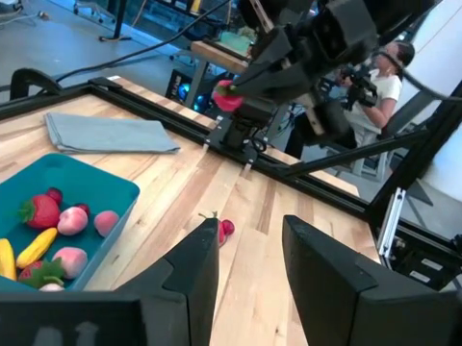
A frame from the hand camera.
- First claim: the produce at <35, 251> is closer to the camera than the red berry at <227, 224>. Second claim: the red berry is closer to the camera than the produce. Which should be rejected, the second claim or the first claim?
a. the second claim
b. the first claim
- a
- To place a cup beside the strawberry at <38, 211> on the side away from the red berry, should it go right or left of the strawberry at <38, 211> in the image?
a. right
b. left
- b
- Turn the photo upside down with a half-turn. Is the red berry then to the right or left of the produce?
a. right
b. left
- b
- After a quarter turn to the right, which edge would the produce be closer to, the bottom or top?
a. top
b. bottom
- a
- Would the strawberry at <38, 211> be cut away before the middle if you cropped the photo bit by bit from its left side?
a. no
b. yes
- b
- If a lamp at the camera lit two equally pale objects, which would get less light, the produce or the red berry?
a. the produce
b. the red berry
- b
